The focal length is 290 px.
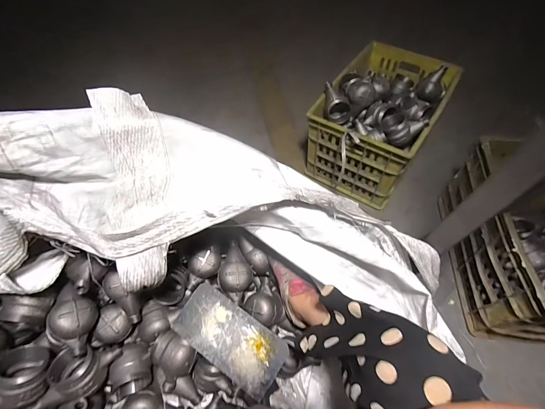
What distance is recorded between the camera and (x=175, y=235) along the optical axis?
50.4cm

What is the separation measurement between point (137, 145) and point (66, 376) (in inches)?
18.77

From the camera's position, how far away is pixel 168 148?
550 mm

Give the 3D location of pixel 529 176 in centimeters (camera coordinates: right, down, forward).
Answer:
(33.6, -3.7, 37.4)

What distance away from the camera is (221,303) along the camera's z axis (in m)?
0.62

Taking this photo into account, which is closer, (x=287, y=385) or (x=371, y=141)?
(x=287, y=385)

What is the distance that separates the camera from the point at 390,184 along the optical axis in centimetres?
95.6

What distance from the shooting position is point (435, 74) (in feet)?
3.37

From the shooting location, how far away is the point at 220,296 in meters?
0.62

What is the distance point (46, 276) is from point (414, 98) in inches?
40.99

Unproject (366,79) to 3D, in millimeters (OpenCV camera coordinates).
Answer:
(295, -390, 898)

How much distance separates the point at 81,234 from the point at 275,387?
1.791 feet

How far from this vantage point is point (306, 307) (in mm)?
593

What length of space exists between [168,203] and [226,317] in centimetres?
27.7

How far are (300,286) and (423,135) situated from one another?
585 millimetres

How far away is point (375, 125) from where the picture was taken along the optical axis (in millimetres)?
915

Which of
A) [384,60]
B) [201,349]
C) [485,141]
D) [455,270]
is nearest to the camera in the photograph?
[201,349]

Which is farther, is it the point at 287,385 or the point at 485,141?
the point at 485,141

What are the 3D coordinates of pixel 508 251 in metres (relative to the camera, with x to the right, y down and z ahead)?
(0.563, 0.112, 0.681)

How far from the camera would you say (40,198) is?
1.586 feet

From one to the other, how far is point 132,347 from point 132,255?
0.28 meters

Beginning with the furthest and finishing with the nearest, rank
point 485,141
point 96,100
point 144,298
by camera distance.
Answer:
point 485,141 > point 144,298 > point 96,100

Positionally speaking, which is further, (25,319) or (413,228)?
(413,228)
